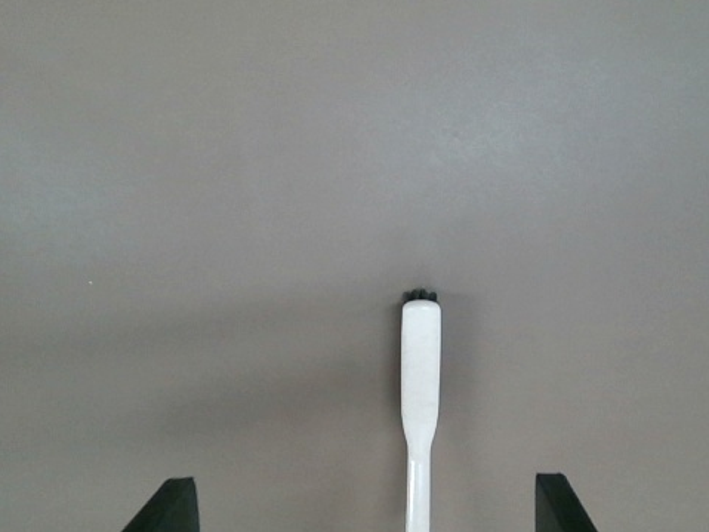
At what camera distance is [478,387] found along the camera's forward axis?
62.7 centimetres

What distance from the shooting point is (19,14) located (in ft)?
2.04

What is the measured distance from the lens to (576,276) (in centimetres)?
60.1

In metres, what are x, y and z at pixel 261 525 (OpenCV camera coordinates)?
(-0.108, 0.302, 0.672)

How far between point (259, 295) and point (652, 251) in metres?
0.43

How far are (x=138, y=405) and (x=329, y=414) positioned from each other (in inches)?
8.53

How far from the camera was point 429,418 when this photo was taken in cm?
59.0

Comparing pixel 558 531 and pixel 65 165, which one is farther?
pixel 65 165

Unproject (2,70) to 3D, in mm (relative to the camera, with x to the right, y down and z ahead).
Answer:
(-365, -203, 629)

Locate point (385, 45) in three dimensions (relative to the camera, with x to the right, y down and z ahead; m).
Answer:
(0.033, -0.226, 0.589)

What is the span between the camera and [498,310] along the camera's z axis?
0.61 m

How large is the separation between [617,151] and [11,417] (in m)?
0.73

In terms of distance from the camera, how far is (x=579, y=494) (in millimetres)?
630

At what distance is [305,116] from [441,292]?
235mm

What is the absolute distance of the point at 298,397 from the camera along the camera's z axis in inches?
25.54

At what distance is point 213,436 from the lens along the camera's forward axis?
0.66m

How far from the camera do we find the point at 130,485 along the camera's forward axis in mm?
679

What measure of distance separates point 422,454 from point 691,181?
405 millimetres

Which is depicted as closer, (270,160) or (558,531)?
(558,531)

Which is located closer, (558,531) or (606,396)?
(558,531)

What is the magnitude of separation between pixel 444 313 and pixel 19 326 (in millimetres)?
472
